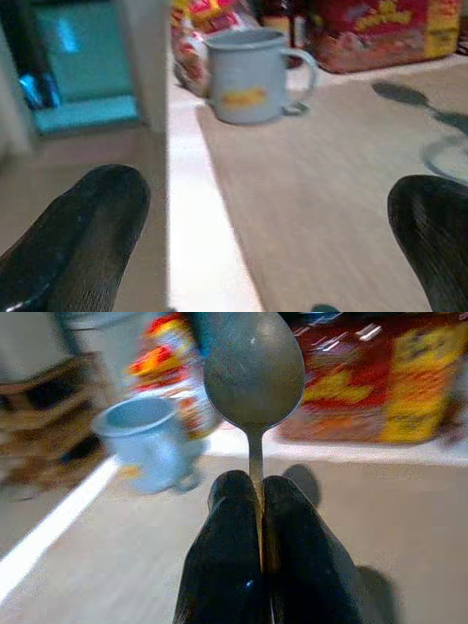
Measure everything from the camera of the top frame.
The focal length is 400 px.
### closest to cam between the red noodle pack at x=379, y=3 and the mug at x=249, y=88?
It looks like the mug is nearer.

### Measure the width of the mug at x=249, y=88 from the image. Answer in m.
roughly 0.100 meters

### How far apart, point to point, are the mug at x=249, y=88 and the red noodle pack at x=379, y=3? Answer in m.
About 0.215 meters, straight-line.

